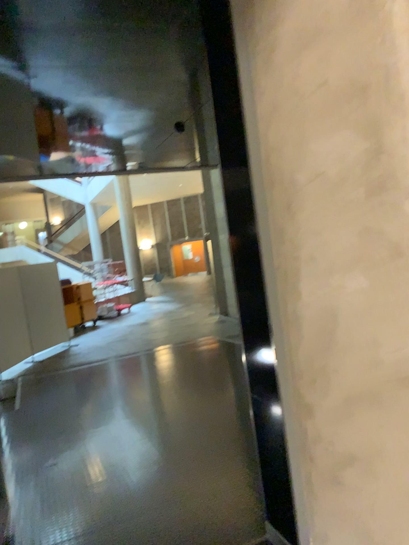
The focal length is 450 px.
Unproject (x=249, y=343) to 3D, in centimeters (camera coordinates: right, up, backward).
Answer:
(21, -34, -215)

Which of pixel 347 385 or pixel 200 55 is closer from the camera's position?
pixel 347 385

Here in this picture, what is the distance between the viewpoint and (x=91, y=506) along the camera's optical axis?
281 cm

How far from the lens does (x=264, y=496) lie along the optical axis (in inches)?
90.2

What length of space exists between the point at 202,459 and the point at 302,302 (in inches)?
72.6

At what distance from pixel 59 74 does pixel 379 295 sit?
215 cm

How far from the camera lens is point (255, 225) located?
188cm

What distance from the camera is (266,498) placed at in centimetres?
222

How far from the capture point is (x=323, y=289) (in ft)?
5.37

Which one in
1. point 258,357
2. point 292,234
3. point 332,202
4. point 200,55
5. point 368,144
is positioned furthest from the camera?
point 200,55

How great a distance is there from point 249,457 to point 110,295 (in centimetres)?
169

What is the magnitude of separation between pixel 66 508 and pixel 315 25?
2944 millimetres

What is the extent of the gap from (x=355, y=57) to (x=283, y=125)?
35cm

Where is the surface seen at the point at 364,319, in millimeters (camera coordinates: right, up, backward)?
(531, -162, -1517)

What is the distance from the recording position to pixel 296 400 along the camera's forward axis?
1.82 metres

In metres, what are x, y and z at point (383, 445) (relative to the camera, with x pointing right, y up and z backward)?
(0.60, -0.58, -1.52)

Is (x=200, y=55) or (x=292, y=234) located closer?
(x=292, y=234)

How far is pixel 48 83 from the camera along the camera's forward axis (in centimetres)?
264

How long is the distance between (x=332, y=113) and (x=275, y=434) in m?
1.32

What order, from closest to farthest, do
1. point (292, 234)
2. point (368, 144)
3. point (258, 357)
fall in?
point (368, 144) < point (292, 234) < point (258, 357)

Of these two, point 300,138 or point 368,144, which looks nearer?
point 368,144

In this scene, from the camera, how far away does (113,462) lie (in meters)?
3.23

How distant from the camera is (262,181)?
179 centimetres
